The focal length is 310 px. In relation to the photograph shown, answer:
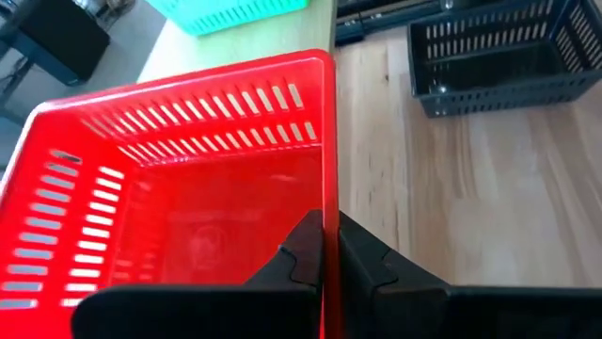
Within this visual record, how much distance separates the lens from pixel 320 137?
172mm

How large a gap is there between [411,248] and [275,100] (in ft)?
0.655

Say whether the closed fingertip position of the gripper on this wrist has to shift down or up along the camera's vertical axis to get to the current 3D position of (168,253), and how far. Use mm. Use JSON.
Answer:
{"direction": "down", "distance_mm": 29}

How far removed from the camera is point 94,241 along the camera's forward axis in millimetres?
179

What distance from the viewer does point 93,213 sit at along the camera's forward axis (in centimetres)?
18.1

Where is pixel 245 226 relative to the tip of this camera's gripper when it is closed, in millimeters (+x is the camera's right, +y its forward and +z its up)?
(-42, 61, -11)

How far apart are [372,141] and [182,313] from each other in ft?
1.094

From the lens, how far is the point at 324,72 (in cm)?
12.3

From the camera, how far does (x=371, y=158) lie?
0.340m

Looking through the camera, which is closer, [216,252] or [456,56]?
[216,252]

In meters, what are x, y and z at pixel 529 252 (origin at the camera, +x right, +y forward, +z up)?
(0.183, 0.243, -0.065)

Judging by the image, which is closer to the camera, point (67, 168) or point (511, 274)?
point (67, 168)

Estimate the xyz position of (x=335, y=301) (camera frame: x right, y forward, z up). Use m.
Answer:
(0.009, 0.086, -0.037)

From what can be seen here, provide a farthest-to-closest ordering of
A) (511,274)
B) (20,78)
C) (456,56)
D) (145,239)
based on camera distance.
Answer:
(20,78) → (456,56) → (511,274) → (145,239)

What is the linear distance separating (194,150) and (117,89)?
0.053 meters

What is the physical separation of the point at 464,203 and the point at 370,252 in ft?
0.809

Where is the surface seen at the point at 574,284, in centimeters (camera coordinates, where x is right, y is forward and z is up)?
(20.1, 22.4, -8.3)

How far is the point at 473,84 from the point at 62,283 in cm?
39.8

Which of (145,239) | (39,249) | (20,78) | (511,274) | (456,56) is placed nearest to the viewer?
(39,249)

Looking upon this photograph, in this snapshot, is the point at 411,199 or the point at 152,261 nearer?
the point at 152,261

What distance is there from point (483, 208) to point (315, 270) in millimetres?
263

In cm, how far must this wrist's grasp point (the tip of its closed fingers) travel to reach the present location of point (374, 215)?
20.8

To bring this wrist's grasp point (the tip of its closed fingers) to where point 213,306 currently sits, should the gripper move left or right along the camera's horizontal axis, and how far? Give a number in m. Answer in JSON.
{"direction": "left", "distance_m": 0.020}

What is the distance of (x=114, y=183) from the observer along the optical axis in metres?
0.193

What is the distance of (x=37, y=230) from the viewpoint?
0.156m

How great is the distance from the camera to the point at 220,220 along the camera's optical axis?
177 mm

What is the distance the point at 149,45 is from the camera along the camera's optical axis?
2.538 m
